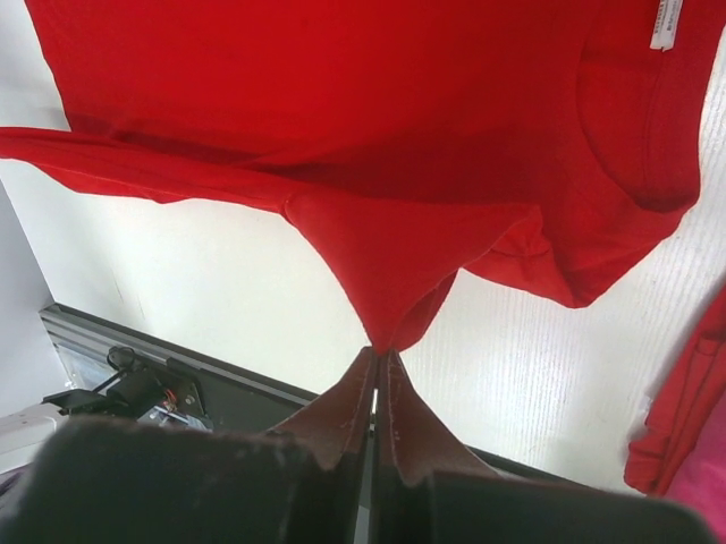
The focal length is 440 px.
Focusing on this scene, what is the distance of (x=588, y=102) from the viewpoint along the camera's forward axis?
0.26 m

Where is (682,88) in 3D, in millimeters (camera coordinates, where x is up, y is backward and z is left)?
(104, -240, -174)

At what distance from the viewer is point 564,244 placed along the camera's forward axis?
0.998 ft

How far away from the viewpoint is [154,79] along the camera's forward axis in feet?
1.25

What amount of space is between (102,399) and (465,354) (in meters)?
0.48

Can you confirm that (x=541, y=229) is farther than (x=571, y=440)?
No

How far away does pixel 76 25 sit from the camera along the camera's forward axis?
1.276 feet

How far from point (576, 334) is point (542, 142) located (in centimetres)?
15.6

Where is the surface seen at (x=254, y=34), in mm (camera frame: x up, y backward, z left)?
(180, -324, 81)

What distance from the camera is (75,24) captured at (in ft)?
1.28

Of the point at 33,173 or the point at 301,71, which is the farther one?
the point at 33,173

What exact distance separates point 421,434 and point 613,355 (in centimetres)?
31.8

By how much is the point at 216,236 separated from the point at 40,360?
48.3 centimetres

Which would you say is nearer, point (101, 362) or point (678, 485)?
point (678, 485)

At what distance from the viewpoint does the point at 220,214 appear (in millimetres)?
442

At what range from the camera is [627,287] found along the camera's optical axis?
31.1 centimetres

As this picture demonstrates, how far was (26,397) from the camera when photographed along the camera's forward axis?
71.8cm

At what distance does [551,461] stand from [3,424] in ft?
2.00

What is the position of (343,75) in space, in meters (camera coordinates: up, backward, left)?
(0.145, -0.314, 0.015)

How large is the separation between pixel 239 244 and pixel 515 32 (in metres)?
0.31

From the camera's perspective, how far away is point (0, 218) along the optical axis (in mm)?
608

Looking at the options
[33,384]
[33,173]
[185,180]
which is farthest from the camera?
[33,384]

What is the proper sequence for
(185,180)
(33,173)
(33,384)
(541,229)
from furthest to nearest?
(33,384)
(33,173)
(185,180)
(541,229)
